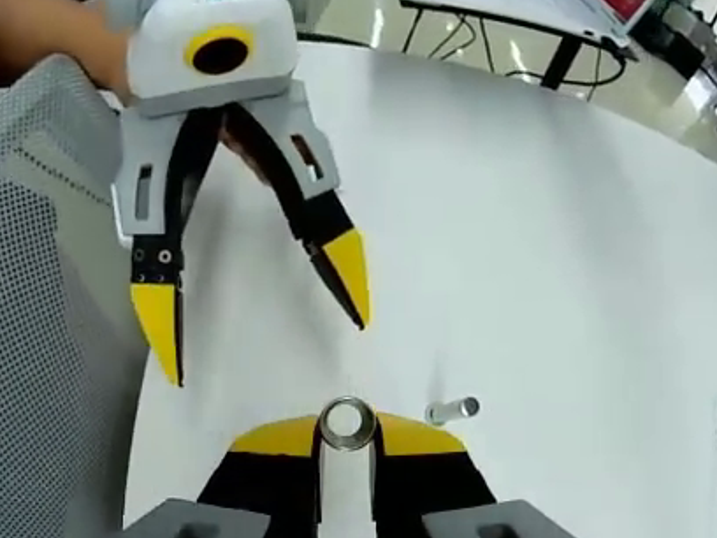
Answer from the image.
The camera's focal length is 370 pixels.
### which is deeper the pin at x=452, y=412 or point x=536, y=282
The more distant is point x=536, y=282.

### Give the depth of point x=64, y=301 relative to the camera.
Close to 19.6 cm.

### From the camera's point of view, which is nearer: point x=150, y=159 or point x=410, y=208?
Should be point x=150, y=159.

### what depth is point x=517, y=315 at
Estimated at 27.9 cm.

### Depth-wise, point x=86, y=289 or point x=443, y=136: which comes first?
Point x=86, y=289 sits closer.

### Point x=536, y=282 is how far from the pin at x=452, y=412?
15.8 cm or so.

